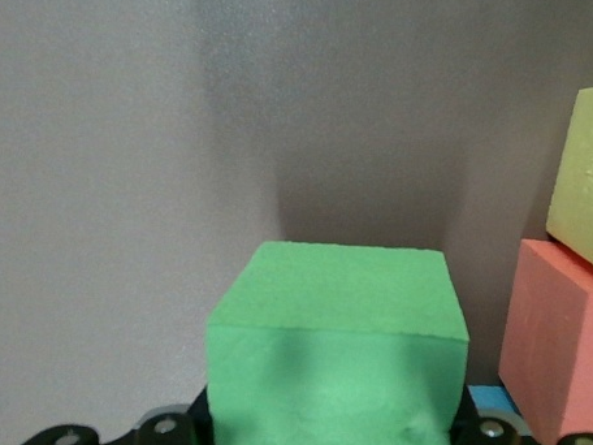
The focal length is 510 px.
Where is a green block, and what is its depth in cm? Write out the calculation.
Location: (338, 342)
Endpoints: (208, 376), (463, 376)
Size in the image = 463 - 208 = 255 px
Physical size: about 5.8 cm
Depth = focal length * physical size / size in the image = 510 * 5.8 / 255 = 11.6 cm
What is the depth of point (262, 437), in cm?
11.8
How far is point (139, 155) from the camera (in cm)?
18.7
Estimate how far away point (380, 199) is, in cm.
19.8
